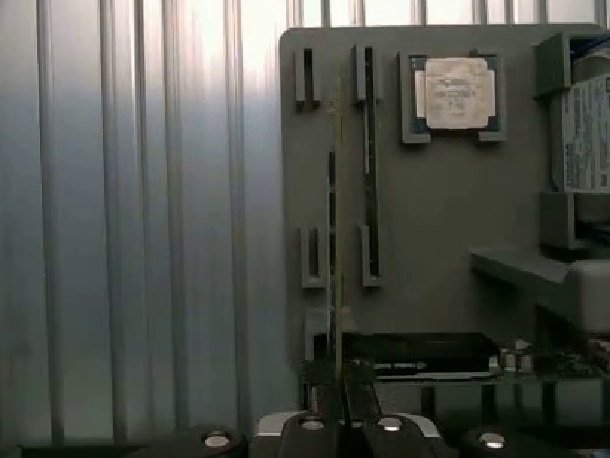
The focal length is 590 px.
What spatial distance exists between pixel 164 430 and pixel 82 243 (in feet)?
0.425

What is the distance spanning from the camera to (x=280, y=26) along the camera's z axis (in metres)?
0.364

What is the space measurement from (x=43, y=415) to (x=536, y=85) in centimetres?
37.4

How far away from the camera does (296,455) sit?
0.318 feet

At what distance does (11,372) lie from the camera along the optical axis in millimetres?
372

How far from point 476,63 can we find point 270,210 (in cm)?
15.5

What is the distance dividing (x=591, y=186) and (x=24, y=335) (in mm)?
348

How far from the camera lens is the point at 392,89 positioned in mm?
359

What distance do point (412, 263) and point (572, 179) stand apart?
105 millimetres

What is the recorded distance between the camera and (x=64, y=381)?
0.373m

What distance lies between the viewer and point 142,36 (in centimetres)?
36.2

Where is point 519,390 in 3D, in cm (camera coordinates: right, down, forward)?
(14.0, 10.5, 38.8)

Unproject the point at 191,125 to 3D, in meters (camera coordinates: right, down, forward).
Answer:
(-0.072, -0.065, 0.366)

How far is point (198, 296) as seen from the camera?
372mm

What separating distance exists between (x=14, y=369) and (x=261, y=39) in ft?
0.856

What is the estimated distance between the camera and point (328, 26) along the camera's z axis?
0.365 m

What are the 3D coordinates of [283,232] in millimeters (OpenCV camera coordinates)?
(-14, 2, 371)

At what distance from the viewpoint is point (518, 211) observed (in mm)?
369

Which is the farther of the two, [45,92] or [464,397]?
[464,397]
